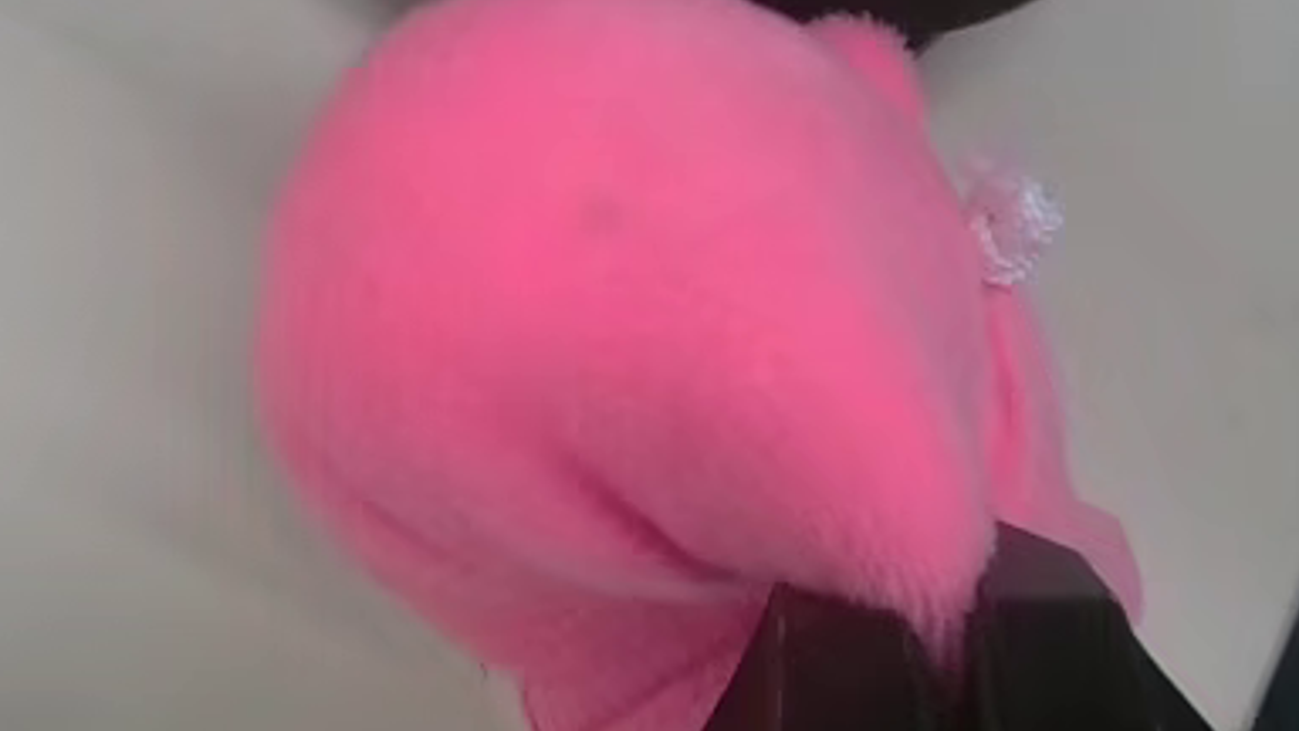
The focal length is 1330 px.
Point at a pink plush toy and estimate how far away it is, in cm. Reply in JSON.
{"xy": [641, 343], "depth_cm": 7.5}
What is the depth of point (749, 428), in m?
0.074
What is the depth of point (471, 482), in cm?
7.8
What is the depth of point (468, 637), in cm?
9.1
